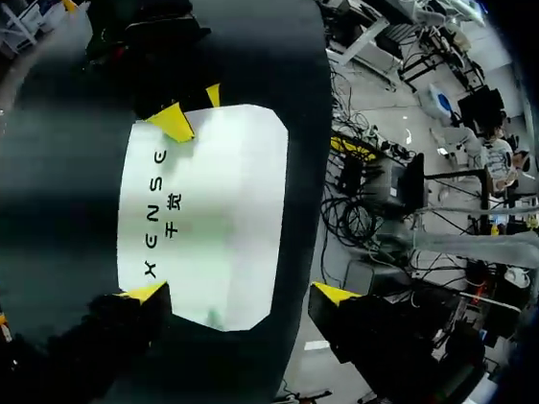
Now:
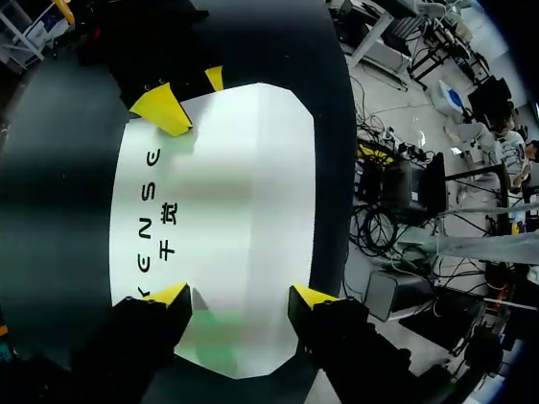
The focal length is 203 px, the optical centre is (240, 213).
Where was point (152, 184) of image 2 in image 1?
[159, 178]
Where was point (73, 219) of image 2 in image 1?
[82, 204]
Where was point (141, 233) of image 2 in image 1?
[149, 217]
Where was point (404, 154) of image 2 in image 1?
[386, 151]
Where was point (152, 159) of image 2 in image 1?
[159, 158]
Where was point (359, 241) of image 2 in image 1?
[337, 231]
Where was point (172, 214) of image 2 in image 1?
[176, 202]
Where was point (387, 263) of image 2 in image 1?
[365, 253]
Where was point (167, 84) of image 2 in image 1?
[177, 104]
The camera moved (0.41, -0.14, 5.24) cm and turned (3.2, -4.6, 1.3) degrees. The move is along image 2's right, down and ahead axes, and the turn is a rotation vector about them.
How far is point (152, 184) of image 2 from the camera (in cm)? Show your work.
In image 1: (159, 178)
Lens distortion: too large to triangulate
Depth by eye ≈ 13.8 cm
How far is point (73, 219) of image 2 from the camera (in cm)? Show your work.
In image 1: (82, 204)
Lens distortion: too large to triangulate
Depth by eye ≈ 19.3 cm
